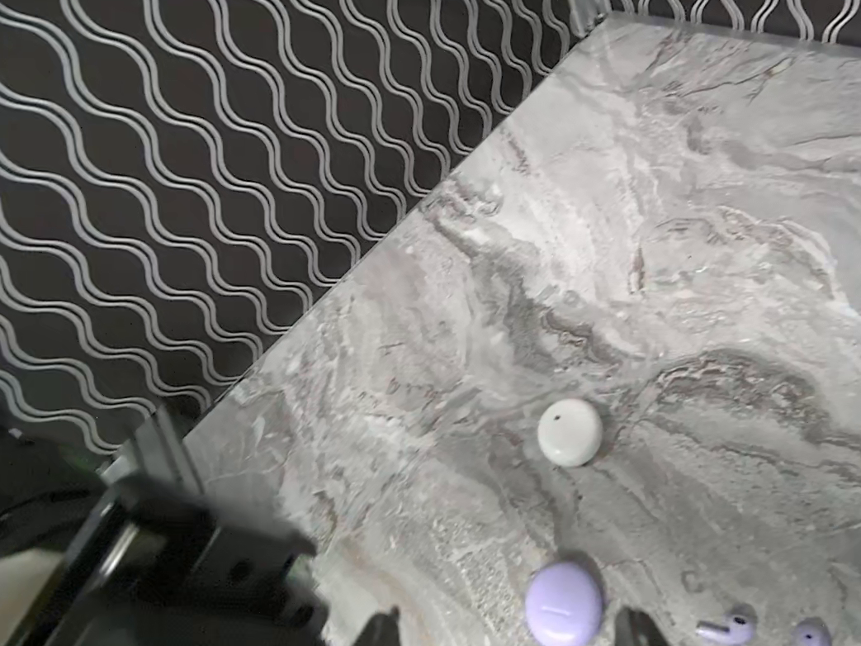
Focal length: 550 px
1. Moving sideways at a steady speed, the round white case @ (570,432) would exit the picture quickest by heading which way, right or left?
Right
2. Moving sideways at a steady speed, the round white case @ (570,432) would exit the picture slowest by heading which way, left or right?
Left
3. Swinging the camera right or left: which one points it more at the shut lavender case @ (564,610)?
Right
4. Should someone behind the camera, looking the same way, grab the shut lavender case @ (564,610) with their left or right hand if they want to reach across their body?
Left
